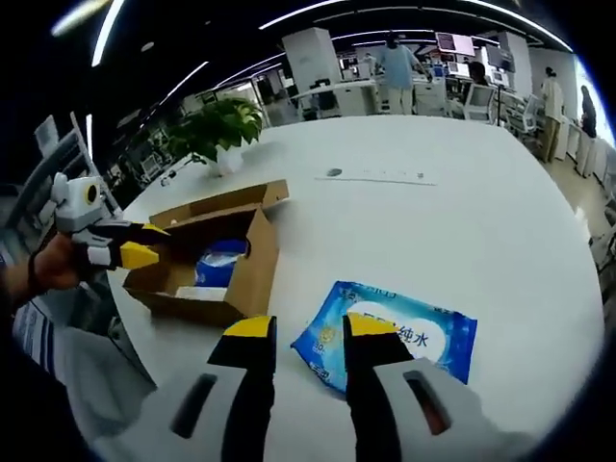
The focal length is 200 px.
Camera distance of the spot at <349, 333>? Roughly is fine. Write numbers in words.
Nine centimetres
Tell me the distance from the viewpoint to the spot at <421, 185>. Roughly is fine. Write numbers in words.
Thirty-seven centimetres
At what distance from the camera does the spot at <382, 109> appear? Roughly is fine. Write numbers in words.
Two hundred thirty-four centimetres
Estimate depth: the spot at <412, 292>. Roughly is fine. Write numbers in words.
Twenty-three centimetres
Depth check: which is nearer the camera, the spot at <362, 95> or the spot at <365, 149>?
The spot at <365, 149>
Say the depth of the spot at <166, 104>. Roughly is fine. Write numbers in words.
Four hundred centimetres
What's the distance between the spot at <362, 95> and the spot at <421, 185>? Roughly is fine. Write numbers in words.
Two hundred sixty-nine centimetres
